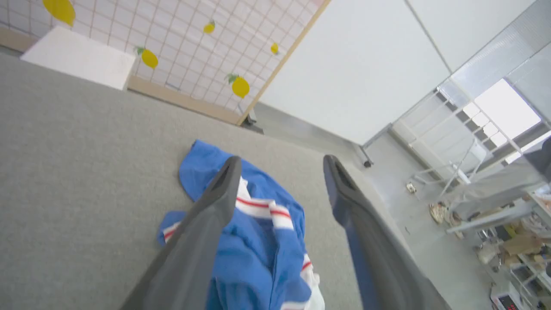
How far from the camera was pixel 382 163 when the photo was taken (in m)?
2.105

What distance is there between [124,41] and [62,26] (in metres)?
0.162

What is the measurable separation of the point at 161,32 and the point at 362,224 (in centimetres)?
81.3

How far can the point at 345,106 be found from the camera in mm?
1417

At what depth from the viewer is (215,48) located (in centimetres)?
74.1

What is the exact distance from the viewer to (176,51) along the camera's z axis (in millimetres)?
717

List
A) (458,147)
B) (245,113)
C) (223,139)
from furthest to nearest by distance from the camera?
(458,147) > (245,113) > (223,139)

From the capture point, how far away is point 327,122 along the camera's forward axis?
4.879 feet

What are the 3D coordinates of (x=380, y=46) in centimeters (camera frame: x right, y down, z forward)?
(57.7, -54.4, 112.6)

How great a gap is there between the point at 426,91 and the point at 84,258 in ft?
6.154

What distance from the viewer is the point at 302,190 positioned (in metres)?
0.405

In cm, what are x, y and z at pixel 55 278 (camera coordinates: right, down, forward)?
(-16.3, 9.9, 14.3)

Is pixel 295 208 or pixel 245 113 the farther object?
pixel 245 113

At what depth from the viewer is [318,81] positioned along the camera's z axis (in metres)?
1.198

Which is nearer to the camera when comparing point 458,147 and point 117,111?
point 117,111

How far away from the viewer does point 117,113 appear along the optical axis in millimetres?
273

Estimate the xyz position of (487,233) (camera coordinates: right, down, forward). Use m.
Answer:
(2.464, 1.013, 2.283)

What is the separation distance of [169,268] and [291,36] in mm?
847

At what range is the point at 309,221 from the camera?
0.356 m

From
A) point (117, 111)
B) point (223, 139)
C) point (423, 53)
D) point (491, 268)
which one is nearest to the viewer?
point (117, 111)

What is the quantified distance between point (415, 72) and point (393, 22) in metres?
0.460

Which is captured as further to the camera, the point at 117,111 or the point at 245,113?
the point at 245,113

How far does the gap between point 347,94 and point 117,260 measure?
54.00 inches
